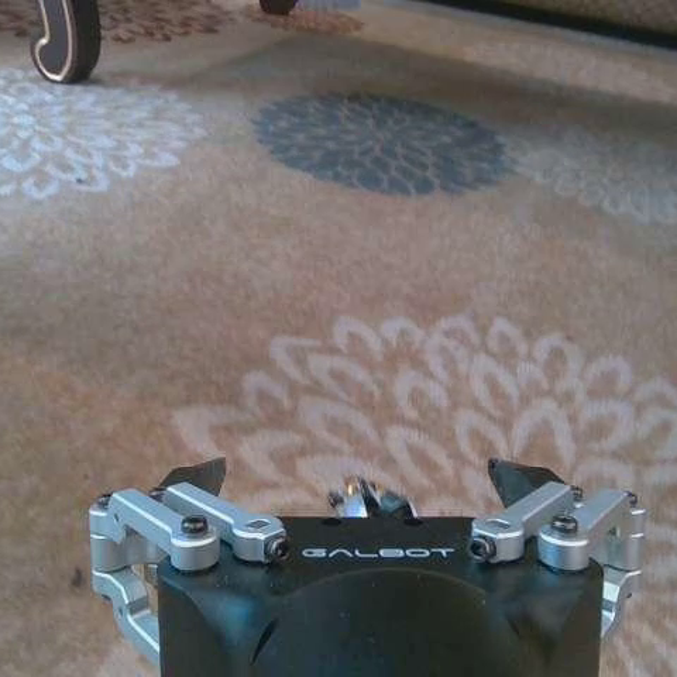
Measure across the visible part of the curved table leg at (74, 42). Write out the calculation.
Real size ~ 9.2 cm
Endpoints: (35, 42), (100, 42)
Apparent size = 100 - 35 = 65 px
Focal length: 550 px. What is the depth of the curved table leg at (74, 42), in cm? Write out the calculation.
Distance = focal length * real size / apparent size = 550 * 9.2 / 65 = 77.8 cm
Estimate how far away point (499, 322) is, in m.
0.483
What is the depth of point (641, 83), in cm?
118.7
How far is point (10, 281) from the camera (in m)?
0.461
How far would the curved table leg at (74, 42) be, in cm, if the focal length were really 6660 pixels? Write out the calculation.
Distance = focal length * real size / apparent size = 6660 * 9.2 / 65 = 942.6 cm
